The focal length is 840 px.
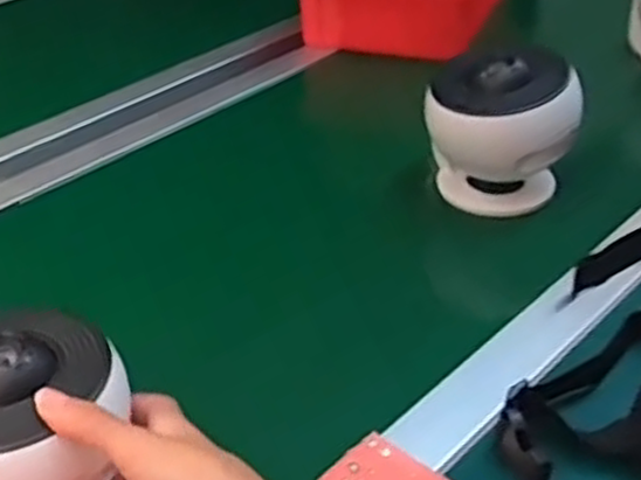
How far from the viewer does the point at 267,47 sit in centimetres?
100.4

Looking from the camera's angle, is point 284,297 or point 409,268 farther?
point 284,297

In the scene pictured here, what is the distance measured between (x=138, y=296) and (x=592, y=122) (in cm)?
55.5

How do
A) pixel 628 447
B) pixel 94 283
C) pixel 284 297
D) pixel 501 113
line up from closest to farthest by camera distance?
1. pixel 628 447
2. pixel 501 113
3. pixel 284 297
4. pixel 94 283

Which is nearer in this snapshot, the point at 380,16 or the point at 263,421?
the point at 263,421

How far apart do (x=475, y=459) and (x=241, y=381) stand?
39.5cm

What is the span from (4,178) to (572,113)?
52.5cm

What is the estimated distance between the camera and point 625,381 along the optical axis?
1.689ft

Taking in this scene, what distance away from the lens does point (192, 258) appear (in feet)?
2.757

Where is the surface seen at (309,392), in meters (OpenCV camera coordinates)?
(-0.012, 0.141, 0.796)

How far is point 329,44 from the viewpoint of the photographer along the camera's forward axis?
975 millimetres

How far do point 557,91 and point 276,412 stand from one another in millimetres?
393

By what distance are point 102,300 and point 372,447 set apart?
48.2cm

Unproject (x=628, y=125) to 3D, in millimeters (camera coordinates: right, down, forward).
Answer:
(335, -127, 943)

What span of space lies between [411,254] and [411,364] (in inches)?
3.75

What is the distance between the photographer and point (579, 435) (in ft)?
1.603

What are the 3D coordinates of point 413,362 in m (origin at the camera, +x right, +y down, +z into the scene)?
(0.078, 0.103, 0.733)

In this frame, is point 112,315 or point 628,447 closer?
point 628,447

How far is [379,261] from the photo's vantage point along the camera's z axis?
73.5 cm

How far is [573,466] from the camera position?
1.547ft

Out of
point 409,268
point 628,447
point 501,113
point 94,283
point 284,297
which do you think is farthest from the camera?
point 94,283

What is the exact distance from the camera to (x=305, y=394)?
79.8cm

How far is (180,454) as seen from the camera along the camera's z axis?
0.365m
